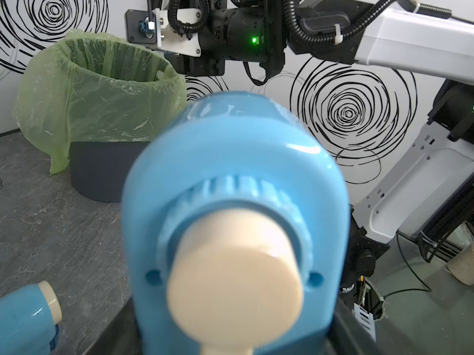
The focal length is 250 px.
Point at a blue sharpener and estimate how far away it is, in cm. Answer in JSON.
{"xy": [236, 235], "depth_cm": 5.2}
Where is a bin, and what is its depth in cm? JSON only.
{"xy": [100, 100], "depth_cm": 35.5}
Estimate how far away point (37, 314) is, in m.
0.26
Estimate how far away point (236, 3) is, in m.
0.28
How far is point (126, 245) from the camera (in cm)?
6.5
